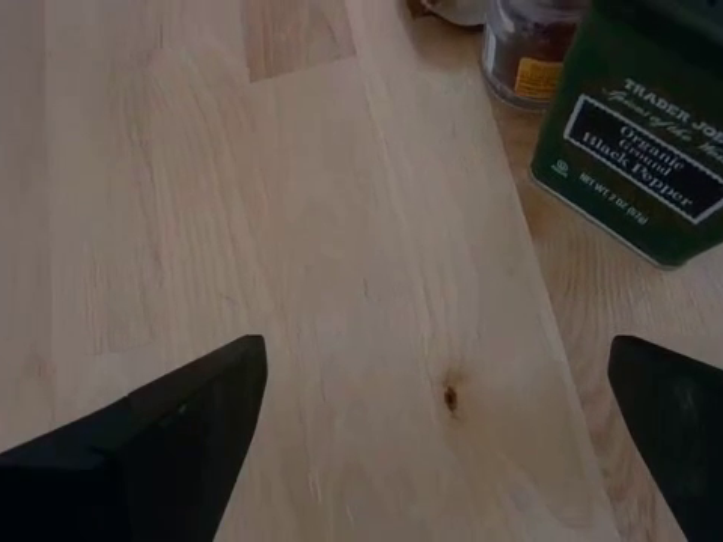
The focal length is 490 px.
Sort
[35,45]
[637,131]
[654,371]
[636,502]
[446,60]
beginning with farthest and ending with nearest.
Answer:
[35,45]
[446,60]
[636,502]
[637,131]
[654,371]

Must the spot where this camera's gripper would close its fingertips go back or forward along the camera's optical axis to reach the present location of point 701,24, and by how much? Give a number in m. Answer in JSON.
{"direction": "back", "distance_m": 0.027}

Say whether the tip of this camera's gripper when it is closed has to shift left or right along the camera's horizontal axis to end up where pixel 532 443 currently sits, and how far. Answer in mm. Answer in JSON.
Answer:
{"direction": "right", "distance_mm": 34}

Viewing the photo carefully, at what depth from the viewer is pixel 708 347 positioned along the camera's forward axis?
0.459ft

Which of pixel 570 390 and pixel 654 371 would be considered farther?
pixel 570 390

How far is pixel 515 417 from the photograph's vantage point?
146 millimetres

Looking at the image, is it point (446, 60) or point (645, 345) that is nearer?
point (645, 345)

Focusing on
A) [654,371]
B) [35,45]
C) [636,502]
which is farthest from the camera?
[35,45]

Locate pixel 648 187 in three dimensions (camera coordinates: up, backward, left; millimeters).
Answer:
(22, -123, -76)

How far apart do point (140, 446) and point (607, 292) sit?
137 mm

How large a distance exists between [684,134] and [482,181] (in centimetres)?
7.2

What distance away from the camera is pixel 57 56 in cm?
21.6

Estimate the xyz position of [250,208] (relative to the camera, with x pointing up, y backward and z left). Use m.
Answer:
(0.023, -0.180, 0.040)

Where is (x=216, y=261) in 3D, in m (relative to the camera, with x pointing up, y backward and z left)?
(0.003, -0.178, 0.051)

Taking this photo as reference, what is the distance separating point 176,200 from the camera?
18.7 cm

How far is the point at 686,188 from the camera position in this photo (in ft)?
0.371

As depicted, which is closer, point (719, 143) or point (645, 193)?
point (719, 143)

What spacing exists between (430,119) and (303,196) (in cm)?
5.4

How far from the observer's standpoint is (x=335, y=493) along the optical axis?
15.0cm

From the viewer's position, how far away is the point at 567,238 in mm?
156

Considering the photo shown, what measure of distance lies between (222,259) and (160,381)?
3.85 inches

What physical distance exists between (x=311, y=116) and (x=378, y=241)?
0.057 meters

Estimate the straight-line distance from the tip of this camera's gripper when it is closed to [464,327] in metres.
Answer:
0.050

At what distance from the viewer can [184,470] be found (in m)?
0.076

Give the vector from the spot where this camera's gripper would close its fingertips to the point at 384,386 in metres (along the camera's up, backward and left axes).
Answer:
(-0.017, -0.047, 0.010)

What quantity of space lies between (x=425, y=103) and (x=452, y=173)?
0.030m

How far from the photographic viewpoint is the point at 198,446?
7.9 cm
